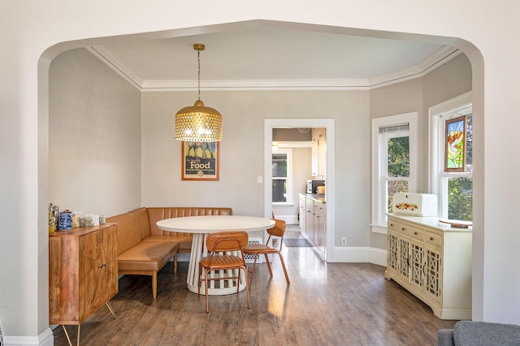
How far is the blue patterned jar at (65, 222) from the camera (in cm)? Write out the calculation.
Edge pixels: (65, 212), (65, 230)
Real span ~ 13.4 cm
Span in pixels = 230 - 212 = 18 px
Focal length ~ 330 px
Depth = focal length * real span / span in pixels = 330 * 13.4 / 18 = 245.7 cm
